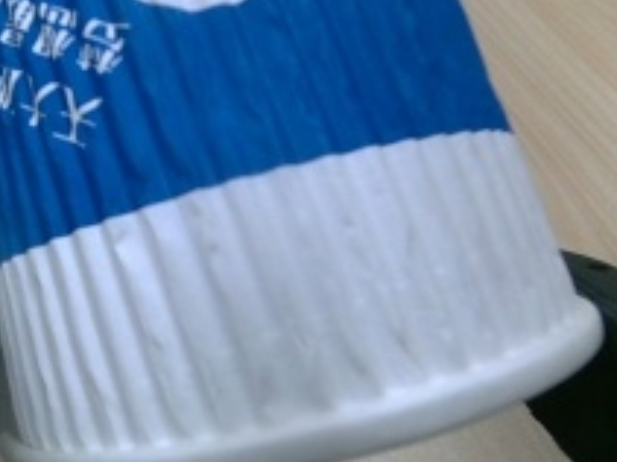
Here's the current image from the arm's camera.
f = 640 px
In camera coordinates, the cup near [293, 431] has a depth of 5.6cm.
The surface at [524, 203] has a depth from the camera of 7.1cm.
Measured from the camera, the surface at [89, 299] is 5.9cm away.
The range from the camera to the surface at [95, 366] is 5.9cm.
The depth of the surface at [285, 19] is 6.1cm.
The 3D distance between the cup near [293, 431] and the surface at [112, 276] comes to 2.2cm.
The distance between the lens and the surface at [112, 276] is 5.9cm.
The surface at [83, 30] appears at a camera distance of 6.0cm.
